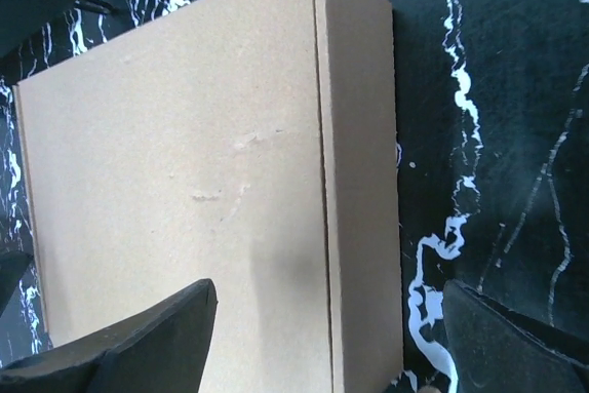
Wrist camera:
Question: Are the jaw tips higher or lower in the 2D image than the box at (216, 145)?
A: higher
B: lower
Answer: B

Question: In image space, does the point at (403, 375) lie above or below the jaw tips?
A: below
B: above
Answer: A

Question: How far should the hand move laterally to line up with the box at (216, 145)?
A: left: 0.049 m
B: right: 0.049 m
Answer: A

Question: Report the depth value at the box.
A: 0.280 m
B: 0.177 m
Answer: B

